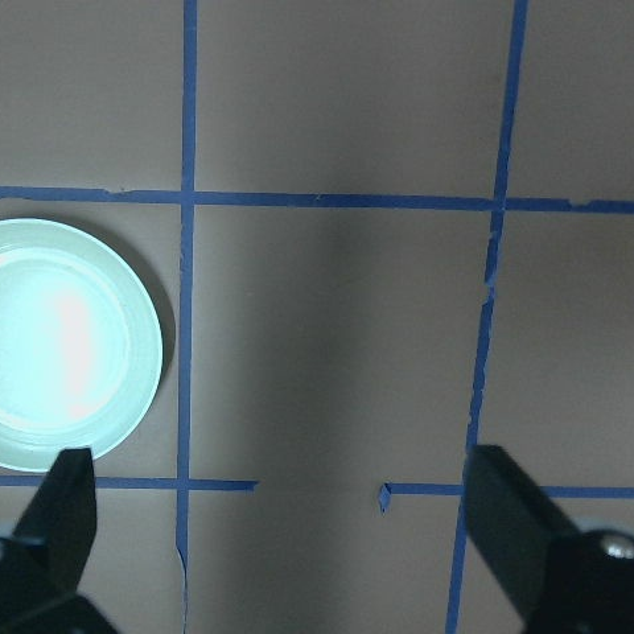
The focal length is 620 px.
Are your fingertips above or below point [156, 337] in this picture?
below
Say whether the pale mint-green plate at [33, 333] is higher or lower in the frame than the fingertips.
higher
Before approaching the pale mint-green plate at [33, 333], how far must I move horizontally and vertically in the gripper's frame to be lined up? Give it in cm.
17.8 cm left, 4.5 cm down
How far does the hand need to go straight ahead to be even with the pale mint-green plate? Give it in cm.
32.6 cm
